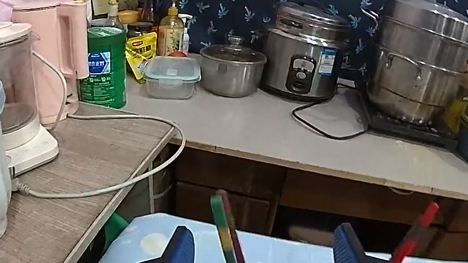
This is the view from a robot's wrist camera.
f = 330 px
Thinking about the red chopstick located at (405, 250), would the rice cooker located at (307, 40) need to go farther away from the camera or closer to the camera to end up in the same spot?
closer
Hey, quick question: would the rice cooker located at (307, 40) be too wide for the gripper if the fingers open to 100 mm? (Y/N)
Y
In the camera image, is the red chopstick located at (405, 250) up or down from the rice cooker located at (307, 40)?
down
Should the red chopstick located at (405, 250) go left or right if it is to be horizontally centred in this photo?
left
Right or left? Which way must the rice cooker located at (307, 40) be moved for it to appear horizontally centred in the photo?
left
